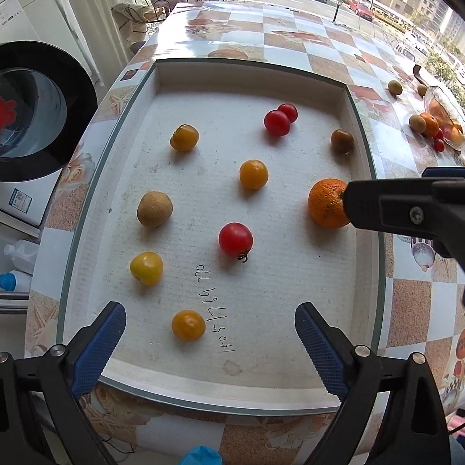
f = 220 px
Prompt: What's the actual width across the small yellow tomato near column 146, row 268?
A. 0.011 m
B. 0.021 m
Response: B. 0.021 m

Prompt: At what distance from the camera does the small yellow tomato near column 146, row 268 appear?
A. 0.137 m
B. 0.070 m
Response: A. 0.137 m

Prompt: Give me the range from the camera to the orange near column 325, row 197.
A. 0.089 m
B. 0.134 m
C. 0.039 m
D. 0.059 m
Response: B. 0.134 m

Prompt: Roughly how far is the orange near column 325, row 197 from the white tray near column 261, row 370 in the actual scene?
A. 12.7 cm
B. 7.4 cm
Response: A. 12.7 cm

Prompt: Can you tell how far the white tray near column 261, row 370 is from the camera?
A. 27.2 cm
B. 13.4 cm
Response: B. 13.4 cm

